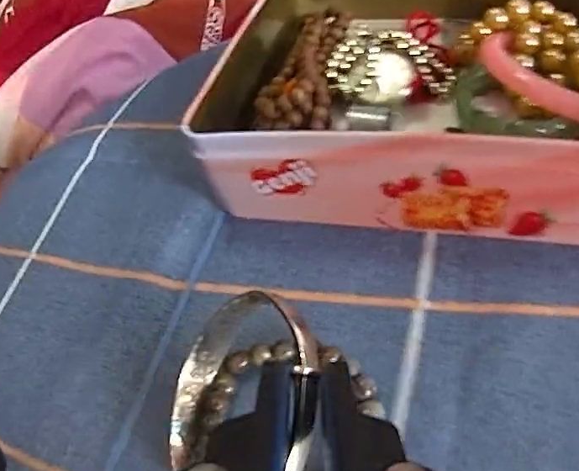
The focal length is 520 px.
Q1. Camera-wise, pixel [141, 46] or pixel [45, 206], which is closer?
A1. Pixel [45, 206].

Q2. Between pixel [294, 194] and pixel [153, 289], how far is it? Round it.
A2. 3 in.

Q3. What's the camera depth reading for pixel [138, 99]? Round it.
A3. 11 in.

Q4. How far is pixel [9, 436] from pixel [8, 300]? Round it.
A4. 3 in.

